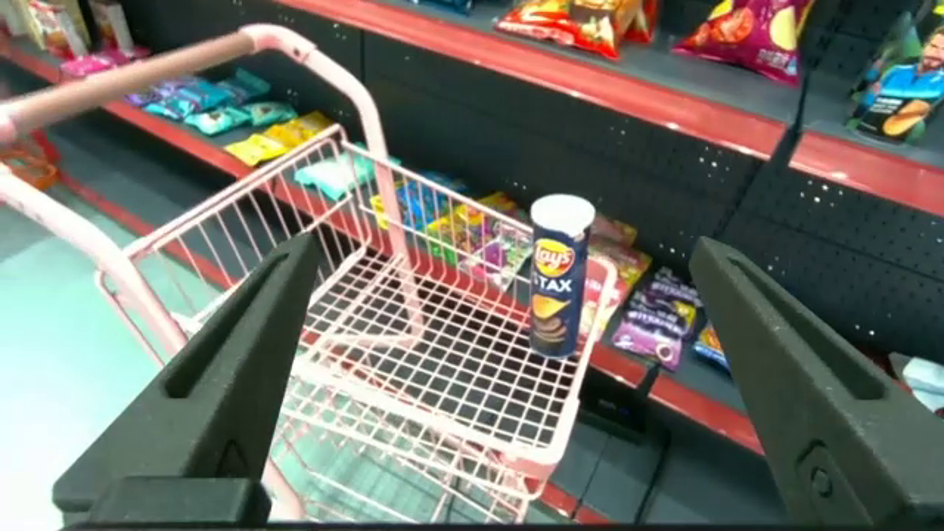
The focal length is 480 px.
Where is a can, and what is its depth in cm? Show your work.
Location: (558, 280)
Edge pixels: (531, 273), (584, 279)
Size in pixels = √((584 − 531)² + (279 − 273)²) = 53 px
Actual size ≈ 6.2 cm
Depth = focal length × actual size / size in pixels = 480 × 6.2 / 53 = 56.2 cm
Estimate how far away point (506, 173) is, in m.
1.063
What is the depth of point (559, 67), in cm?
59.8
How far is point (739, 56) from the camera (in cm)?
64.6
